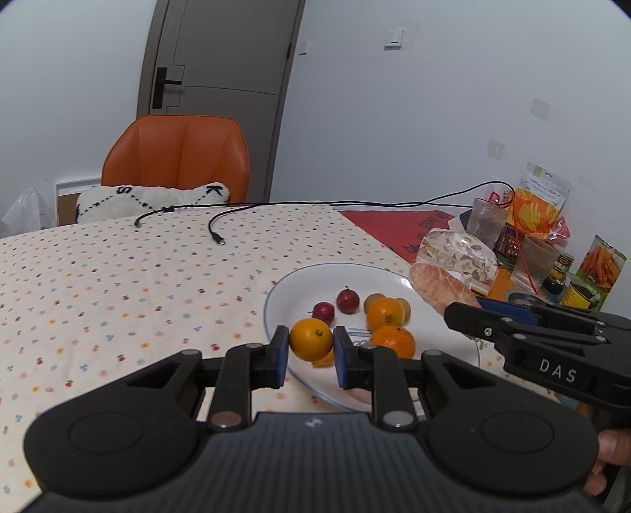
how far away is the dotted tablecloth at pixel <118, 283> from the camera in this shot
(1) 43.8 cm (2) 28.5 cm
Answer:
(2) 28.5 cm
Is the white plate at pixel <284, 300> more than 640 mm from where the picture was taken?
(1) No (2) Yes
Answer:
(1) No
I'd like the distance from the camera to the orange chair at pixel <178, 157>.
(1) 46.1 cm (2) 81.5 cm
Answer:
(2) 81.5 cm
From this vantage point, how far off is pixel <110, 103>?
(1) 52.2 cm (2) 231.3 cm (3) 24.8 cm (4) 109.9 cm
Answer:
(4) 109.9 cm
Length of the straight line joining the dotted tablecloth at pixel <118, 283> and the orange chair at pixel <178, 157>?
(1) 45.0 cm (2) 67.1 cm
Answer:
(2) 67.1 cm
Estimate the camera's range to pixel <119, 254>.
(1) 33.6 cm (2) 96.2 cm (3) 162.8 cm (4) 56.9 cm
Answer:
(1) 33.6 cm
